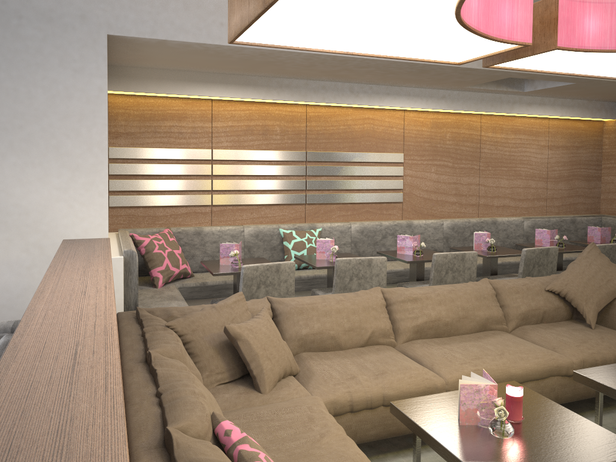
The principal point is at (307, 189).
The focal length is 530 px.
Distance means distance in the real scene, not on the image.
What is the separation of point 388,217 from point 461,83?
1491mm

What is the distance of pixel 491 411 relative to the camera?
2.03 m

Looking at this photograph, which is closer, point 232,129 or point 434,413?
point 434,413

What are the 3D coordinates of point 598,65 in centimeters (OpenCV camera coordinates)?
(144, -61, 263)

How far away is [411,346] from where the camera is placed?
296 cm

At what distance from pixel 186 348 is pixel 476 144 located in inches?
170

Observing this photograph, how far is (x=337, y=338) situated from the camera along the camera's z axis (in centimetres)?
284

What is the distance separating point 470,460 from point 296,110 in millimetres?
3707

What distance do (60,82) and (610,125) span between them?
6027 millimetres

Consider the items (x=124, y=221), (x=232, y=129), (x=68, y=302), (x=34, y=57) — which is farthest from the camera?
(x=232, y=129)

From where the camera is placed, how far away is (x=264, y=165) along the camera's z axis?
4.93 metres

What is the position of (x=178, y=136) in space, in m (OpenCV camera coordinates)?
(-1.13, -0.46, 4.66)

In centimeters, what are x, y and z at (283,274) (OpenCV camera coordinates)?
(-16, 56, 350)

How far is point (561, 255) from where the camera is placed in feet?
16.5

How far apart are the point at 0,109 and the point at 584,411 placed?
12.4ft

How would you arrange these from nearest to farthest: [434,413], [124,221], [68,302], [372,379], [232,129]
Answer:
[68,302]
[434,413]
[372,379]
[124,221]
[232,129]

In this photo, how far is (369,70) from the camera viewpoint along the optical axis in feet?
14.3

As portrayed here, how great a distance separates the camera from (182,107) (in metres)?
4.66

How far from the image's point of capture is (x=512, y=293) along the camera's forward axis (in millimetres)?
3376

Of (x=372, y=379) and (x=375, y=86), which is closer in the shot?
(x=372, y=379)

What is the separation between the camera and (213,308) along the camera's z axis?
258 centimetres

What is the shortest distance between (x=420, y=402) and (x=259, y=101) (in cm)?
327

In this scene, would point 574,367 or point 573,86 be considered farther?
point 573,86
